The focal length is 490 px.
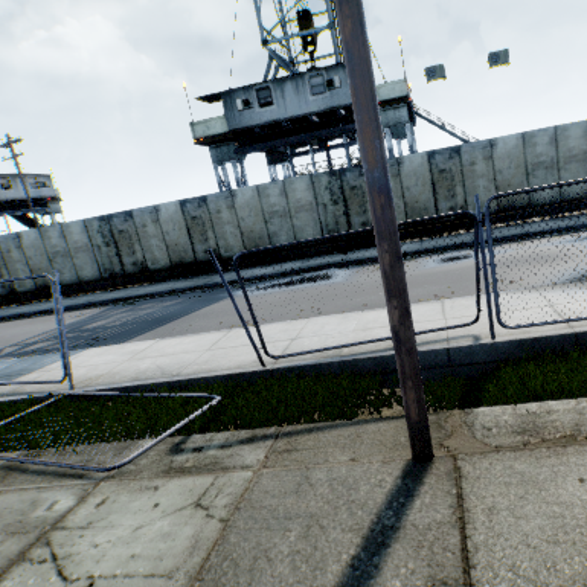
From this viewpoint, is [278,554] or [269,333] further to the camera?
[269,333]

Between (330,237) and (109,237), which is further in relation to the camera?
(109,237)

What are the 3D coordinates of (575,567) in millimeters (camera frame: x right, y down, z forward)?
(1856, 1809, 2939)

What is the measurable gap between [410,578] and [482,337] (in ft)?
16.0

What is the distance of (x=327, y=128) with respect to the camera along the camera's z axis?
24837mm

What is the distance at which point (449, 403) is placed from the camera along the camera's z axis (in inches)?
226

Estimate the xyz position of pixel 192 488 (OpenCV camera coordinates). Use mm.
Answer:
(-1007, 2013, 5095)

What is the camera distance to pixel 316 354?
27.6 ft

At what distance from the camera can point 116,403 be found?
8322mm

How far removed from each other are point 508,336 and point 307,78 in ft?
64.0

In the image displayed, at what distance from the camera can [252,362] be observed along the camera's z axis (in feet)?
28.8

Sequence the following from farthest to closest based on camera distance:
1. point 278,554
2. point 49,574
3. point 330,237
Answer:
point 330,237 → point 49,574 → point 278,554

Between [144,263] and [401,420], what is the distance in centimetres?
2034

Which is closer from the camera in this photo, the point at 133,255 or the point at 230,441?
the point at 230,441

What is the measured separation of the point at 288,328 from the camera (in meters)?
10.5

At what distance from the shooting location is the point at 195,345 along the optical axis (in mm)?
10791

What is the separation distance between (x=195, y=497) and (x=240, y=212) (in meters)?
18.0

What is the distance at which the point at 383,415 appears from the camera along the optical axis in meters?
6.03

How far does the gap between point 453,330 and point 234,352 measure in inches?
165

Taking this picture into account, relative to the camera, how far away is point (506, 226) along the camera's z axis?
18.4 m

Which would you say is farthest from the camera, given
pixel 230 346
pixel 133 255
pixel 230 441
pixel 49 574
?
pixel 133 255

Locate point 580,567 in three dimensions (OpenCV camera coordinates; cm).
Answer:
(188, 181, 293)

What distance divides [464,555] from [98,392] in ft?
23.7
